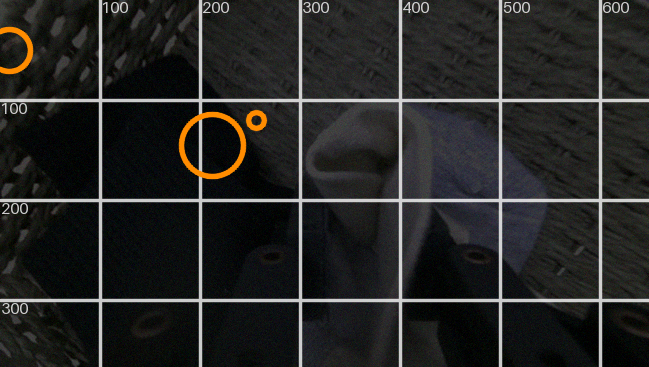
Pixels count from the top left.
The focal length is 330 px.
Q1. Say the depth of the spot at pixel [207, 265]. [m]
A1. approximately 0.093 meters

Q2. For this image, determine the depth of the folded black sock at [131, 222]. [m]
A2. approximately 0.116 meters

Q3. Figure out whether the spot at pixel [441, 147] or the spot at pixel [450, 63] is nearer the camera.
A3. the spot at pixel [441, 147]

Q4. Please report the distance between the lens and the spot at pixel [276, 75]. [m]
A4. approximately 0.146 meters

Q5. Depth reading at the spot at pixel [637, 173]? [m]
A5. approximately 0.120 meters

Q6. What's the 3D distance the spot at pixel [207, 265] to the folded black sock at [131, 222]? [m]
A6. approximately 0.043 meters

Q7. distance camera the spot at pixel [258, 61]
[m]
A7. approximately 0.147 meters

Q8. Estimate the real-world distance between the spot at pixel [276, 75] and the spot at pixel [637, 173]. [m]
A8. approximately 0.144 meters

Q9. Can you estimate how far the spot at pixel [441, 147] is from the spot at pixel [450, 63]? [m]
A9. approximately 0.052 meters

